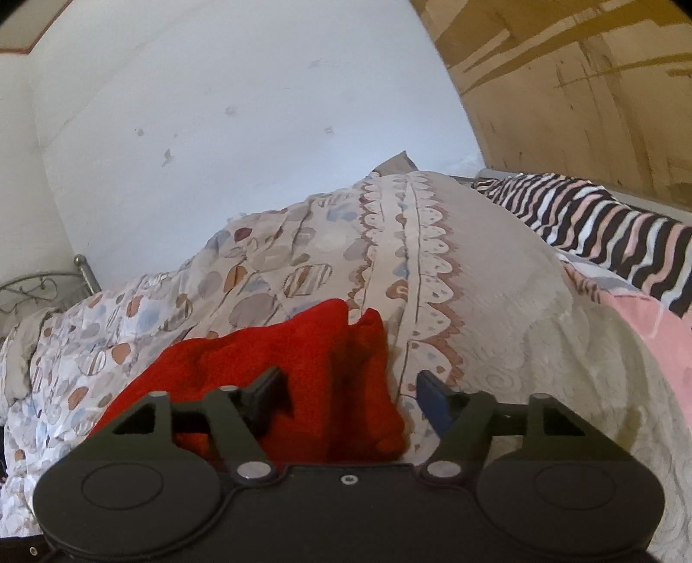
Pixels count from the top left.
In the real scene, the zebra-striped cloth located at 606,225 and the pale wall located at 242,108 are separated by 142.5 cm, point to point.
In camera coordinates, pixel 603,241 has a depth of 27.8 cm.
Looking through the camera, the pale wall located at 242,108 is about 120.8 cm away.
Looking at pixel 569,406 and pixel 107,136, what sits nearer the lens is pixel 569,406.
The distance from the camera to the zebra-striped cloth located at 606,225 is 28.1 cm.
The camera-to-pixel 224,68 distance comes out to 112.2 cm.
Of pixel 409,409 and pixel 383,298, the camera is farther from pixel 383,298.
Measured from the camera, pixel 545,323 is 18.7 cm away.
